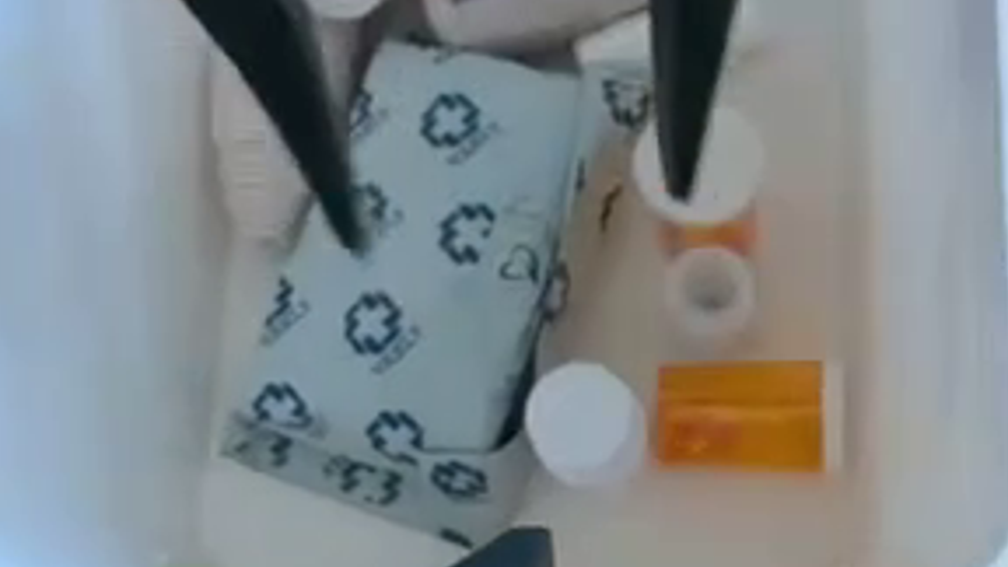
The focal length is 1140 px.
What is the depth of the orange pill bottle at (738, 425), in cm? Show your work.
Physical size ≈ 4.1 cm
Edge pixels: (738, 362), (738, 470)
Size in the image = 470 - 362 = 108 px
Distance from the camera = focal length * physical size / size in the image = 1140 * 4.1 / 108 = 43.3 cm
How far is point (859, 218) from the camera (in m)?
0.47
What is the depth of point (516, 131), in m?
0.44
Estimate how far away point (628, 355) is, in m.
0.46
